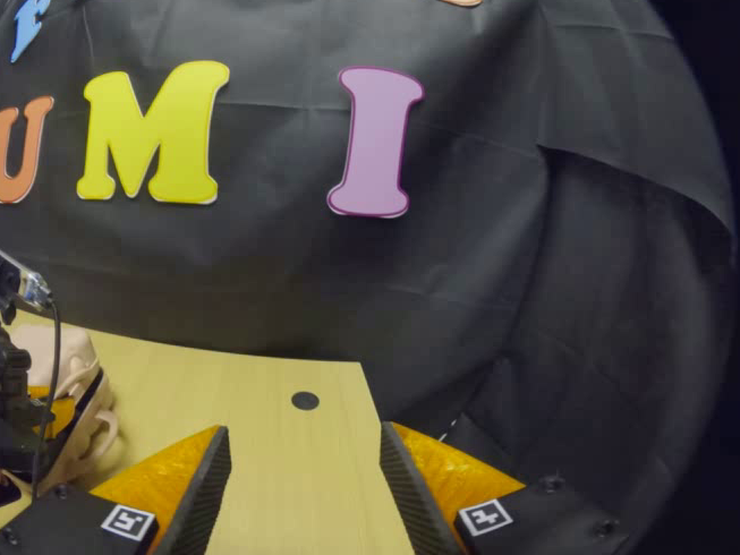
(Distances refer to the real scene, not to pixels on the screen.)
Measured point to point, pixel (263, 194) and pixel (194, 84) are 0.294 m apart.
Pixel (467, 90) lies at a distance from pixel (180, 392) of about 0.929 m.
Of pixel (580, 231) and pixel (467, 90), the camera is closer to pixel (467, 90).
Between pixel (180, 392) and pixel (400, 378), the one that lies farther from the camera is pixel (400, 378).
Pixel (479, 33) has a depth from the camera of 0.603 m.
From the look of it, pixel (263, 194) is 0.625 m from the camera.
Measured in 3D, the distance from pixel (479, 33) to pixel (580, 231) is 0.583 m.
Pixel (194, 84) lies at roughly 0.526 m from the camera.
